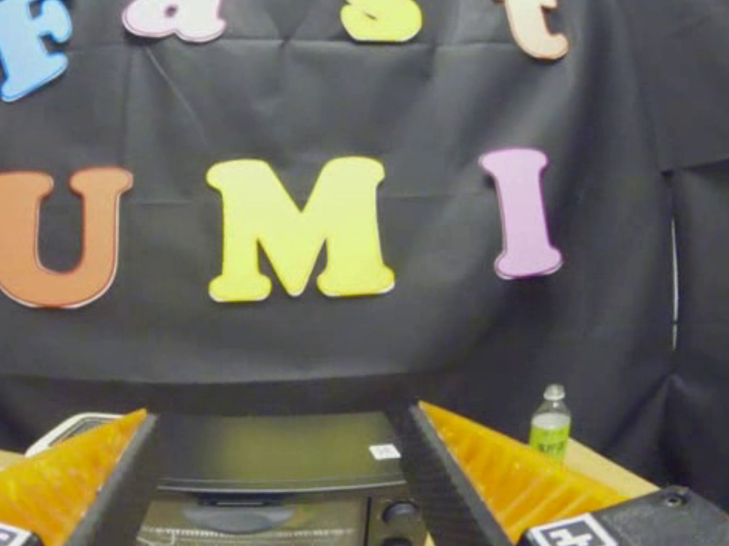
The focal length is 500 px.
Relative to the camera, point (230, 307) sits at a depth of 89 centimeters.
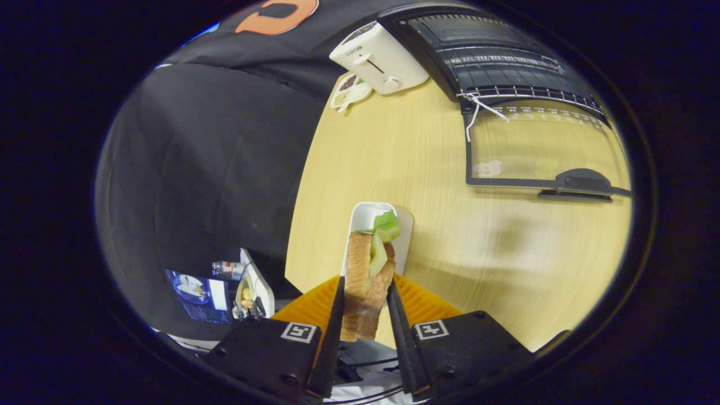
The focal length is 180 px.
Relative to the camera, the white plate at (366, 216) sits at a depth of 25 centimeters.
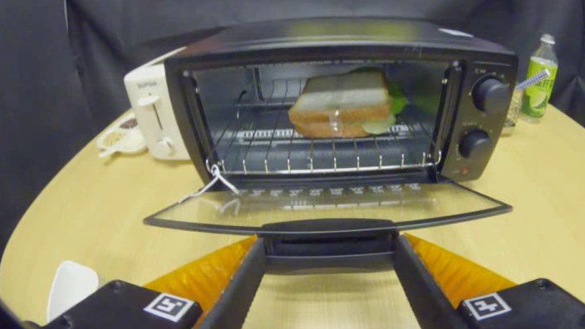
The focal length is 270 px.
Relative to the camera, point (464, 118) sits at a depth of 21 centimeters.
